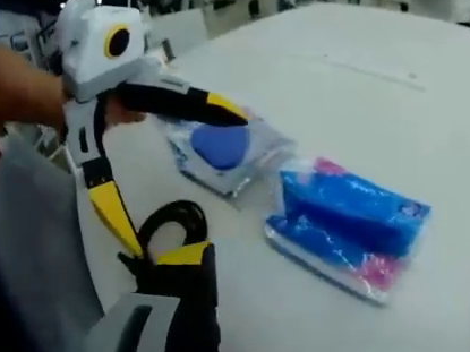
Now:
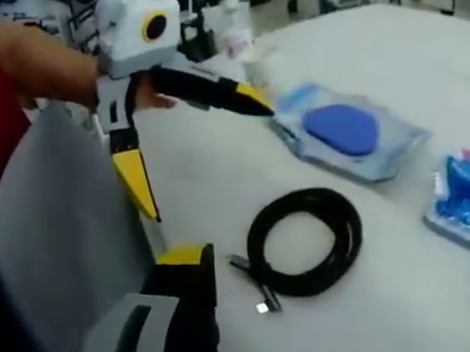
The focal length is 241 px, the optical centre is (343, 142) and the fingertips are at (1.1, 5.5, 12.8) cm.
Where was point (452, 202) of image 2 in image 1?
[288, 219]
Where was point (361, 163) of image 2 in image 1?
[222, 176]
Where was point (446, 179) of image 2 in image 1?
[283, 194]
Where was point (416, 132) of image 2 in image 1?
[277, 144]
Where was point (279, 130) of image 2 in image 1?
[175, 146]
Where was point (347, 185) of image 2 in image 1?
[209, 197]
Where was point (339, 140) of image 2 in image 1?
[212, 155]
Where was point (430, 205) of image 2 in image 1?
[265, 221]
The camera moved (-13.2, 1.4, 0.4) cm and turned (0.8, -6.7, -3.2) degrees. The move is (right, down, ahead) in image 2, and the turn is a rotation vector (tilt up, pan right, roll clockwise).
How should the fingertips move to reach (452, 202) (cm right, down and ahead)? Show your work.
Match in image 1: (288, 219)
Lens distortion: too large to triangulate
Estimated depth ≈ 20.8 cm
Right of the camera ≈ 10.4 cm
Down from the camera ≈ 5.6 cm
Offset = (right, down, depth) - fingertips = (10.4, 5.6, 20.8) - (1.1, 5.5, 12.8) = (9.3, 0.1, 8.0) cm
Between the fingers? no
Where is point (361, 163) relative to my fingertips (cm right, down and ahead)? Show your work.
Match in image 1: (222, 176)
Lens distortion: too large to triangulate
Estimated depth ≈ 26.5 cm
Right of the camera = (x - centre x) × depth / focal length = (361 - 343) × 26.5 / 241 = 2.0 cm
Down from the camera = (y - centre y) × depth / focal length = (163 - 142) × 26.5 / 241 = 2.3 cm
Offset = (right, down, depth) - fingertips = (2.0, 2.3, 26.5) - (1.1, 5.5, 12.8) = (0.9, -3.2, 13.7) cm
Between the fingers? no
